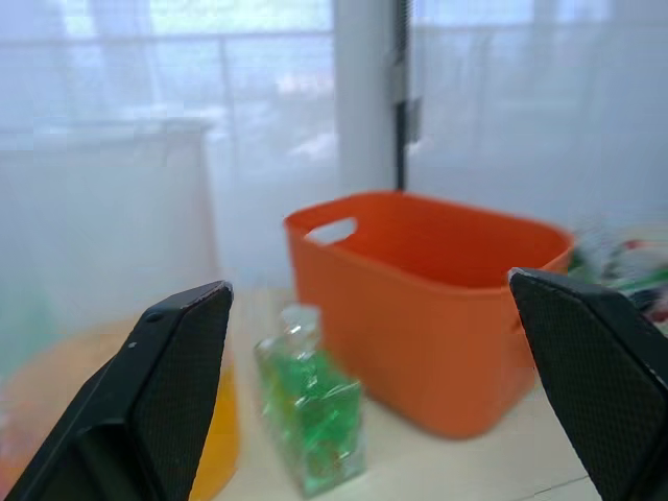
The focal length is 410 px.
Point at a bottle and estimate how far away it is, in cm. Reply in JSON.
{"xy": [311, 402], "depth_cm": 27.4}
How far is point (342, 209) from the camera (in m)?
0.48
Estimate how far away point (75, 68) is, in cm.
56.9
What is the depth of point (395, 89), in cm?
67.0
